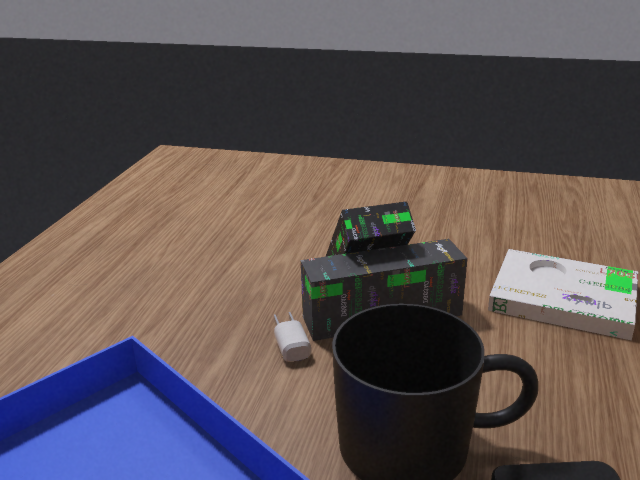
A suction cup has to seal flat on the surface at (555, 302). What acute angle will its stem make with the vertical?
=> Around 1°
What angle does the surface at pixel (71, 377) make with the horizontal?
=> Around 90°
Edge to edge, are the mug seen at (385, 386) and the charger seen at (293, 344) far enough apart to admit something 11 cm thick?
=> Nope
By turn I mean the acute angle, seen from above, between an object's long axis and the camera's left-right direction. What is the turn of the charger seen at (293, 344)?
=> Around 74°
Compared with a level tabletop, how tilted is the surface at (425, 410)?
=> Around 88°
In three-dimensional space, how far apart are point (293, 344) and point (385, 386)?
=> Around 8 cm
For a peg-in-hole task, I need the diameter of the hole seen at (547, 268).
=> Around 3 cm
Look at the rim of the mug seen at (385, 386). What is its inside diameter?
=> Around 9 cm
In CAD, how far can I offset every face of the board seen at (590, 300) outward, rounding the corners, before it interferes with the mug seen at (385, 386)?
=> Around 14 cm
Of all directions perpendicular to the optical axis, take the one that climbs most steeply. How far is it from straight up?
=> Around 28°
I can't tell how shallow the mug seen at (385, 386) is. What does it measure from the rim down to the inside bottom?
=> Around 7 cm
